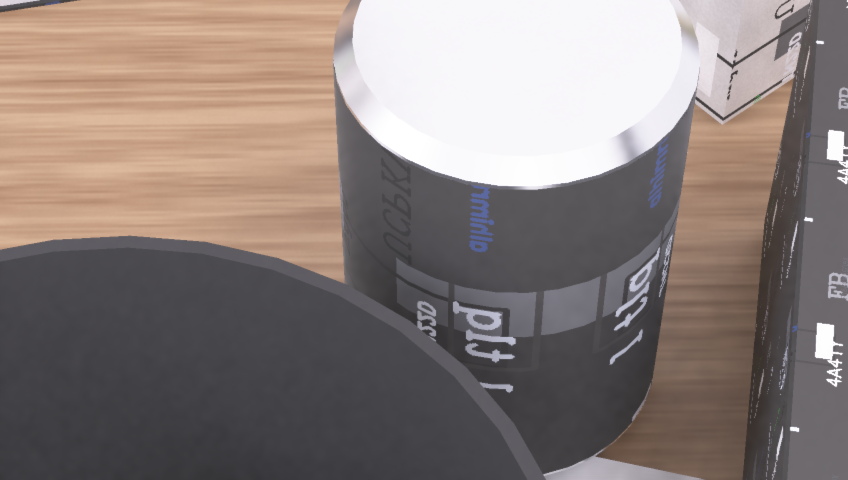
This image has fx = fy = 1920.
**Question:** Check whether the distance from the camera to the can at (x=521, y=193) exceeds 0.3m. Return a boolean.
**Answer:** True

**Question:** Check whether the distance from the camera to point (x=209, y=234) exceeds 0.21m. Return a boolean.
**Answer:** True

**Question:** Check whether the distance from the camera to point (x=679, y=346) exceeds 1m. Return a boolean.
**Answer:** False

**Question:** Check whether the distance from the camera to point (x=322, y=251) exceeds 1m. Return a boolean.
**Answer:** False

**Question:** Check whether the distance from the camera to point (x=810, y=154) exceeds 0.5m. Return a boolean.
**Answer:** False

